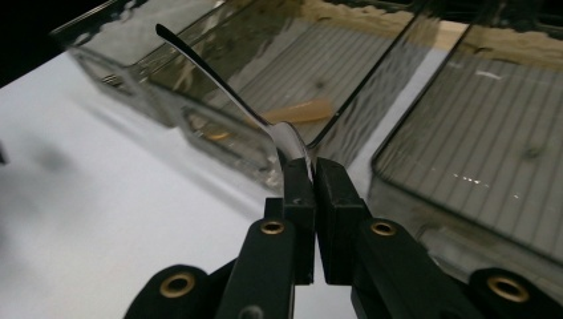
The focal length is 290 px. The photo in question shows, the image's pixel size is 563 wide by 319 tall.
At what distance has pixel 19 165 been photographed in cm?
30.2

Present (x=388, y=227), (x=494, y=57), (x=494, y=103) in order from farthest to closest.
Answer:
(x=494, y=57), (x=494, y=103), (x=388, y=227)

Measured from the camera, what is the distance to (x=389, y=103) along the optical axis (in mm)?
257

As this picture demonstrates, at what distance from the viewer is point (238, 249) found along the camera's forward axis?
20.7 cm

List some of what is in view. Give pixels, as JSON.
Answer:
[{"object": "metal spoon", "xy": [219, 80]}]

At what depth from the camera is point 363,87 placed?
0.601 ft

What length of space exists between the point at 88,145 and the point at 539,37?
45.5cm

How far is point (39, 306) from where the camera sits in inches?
8.11

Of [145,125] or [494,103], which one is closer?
[494,103]

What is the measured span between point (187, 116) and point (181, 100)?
0.021 meters

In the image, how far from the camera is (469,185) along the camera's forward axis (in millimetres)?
209

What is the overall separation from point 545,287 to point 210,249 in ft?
0.608

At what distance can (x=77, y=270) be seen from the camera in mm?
218

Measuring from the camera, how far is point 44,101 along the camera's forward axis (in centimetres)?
37.0

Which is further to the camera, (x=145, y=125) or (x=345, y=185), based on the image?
(x=145, y=125)

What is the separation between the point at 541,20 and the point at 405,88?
128 mm

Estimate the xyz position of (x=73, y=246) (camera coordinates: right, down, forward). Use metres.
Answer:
(-0.168, 0.071, 0.232)

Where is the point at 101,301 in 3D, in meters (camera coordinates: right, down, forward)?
(-0.126, 0.099, 0.201)
